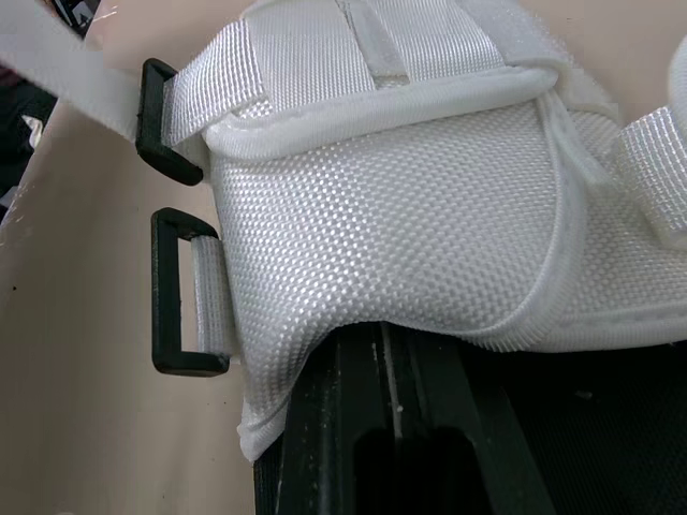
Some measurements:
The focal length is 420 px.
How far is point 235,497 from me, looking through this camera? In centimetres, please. 10.1 centimetres
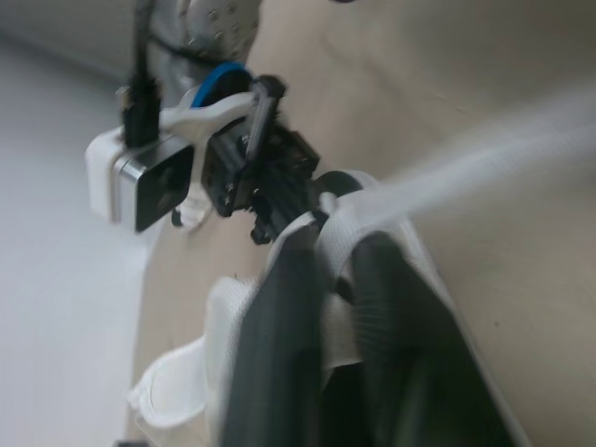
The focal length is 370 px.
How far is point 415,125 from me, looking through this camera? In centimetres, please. 20.0 centimetres
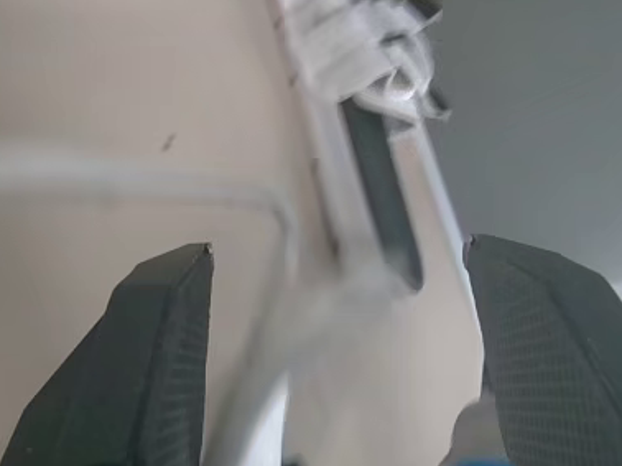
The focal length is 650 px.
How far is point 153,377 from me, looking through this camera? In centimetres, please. 6.6 centimetres
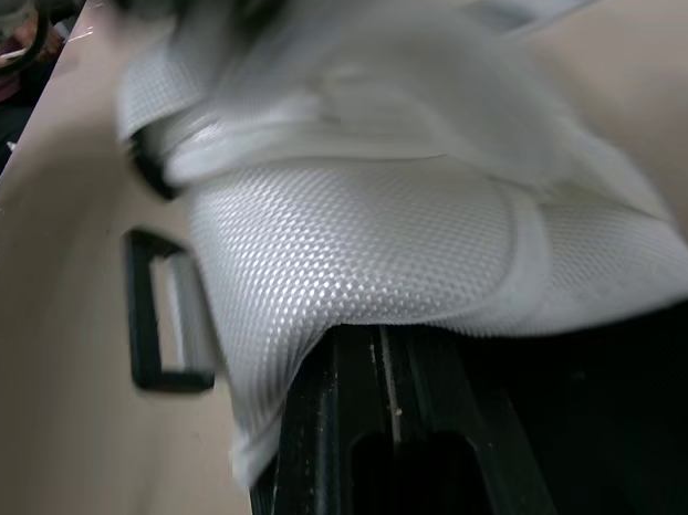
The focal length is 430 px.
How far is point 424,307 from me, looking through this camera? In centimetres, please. 6.4 centimetres
